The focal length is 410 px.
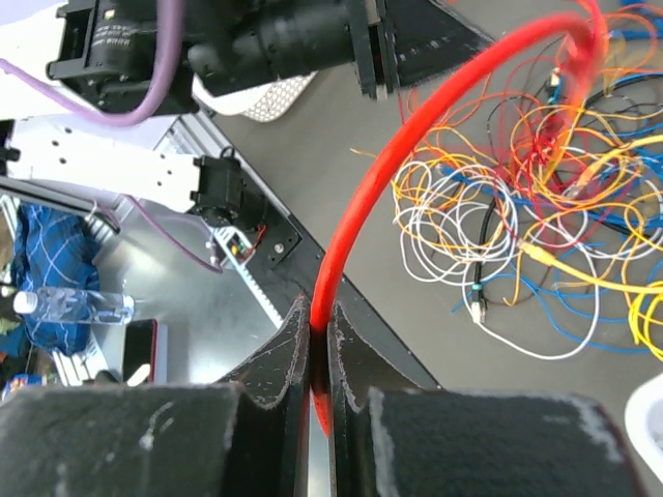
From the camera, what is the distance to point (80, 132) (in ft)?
1.468

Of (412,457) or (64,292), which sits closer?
(412,457)

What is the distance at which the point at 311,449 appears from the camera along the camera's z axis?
6.9 cm

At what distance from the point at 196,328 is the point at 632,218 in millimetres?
625

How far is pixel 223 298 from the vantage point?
2.188 feet

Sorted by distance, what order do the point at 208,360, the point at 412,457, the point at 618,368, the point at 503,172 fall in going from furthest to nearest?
the point at 208,360 > the point at 503,172 > the point at 618,368 > the point at 412,457

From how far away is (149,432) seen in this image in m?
0.031

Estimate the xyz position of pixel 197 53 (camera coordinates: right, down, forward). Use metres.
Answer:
(-0.084, -0.125, 0.253)

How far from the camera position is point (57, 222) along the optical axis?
2.829ft

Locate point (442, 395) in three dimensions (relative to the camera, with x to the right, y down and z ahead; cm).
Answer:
(0.9, 1.2, 3.4)

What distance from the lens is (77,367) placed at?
2.651 feet

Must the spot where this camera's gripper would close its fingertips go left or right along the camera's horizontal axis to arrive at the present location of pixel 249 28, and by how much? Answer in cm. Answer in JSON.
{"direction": "left", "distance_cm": 4.7}

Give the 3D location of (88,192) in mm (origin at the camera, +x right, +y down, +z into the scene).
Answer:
(-481, -119, 798)

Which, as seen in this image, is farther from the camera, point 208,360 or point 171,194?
point 208,360

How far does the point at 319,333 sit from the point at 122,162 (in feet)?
1.486

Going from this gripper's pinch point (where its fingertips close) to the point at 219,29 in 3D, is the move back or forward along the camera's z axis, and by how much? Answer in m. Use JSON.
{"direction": "forward", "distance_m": 0.085}

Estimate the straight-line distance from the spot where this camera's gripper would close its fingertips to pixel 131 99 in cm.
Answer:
22.4

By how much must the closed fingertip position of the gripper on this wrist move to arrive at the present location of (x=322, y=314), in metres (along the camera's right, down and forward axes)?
(0.001, -0.002, -0.033)

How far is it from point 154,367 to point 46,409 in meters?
0.704

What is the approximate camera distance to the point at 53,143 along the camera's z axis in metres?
0.428

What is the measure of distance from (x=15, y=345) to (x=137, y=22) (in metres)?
2.617

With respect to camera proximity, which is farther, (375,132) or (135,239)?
(135,239)

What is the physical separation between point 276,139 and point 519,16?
1.284ft

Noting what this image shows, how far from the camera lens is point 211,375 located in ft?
2.128

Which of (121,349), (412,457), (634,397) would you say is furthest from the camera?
(121,349)

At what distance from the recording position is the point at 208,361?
2.152 ft

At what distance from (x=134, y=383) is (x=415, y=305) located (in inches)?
18.86
